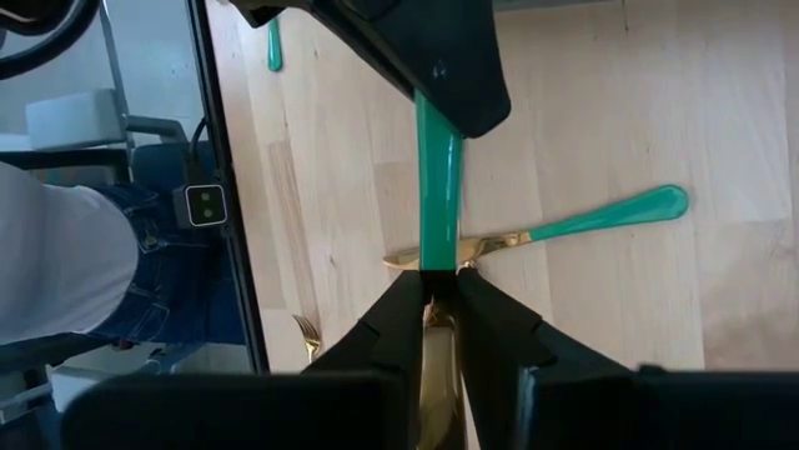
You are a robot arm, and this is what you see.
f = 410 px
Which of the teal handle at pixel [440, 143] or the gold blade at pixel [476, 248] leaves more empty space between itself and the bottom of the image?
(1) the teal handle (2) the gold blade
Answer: 1
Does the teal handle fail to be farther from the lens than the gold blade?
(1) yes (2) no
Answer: 1
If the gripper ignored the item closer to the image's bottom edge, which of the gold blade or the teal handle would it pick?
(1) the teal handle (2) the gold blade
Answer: 1
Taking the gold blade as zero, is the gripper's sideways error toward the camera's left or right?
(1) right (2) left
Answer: 2
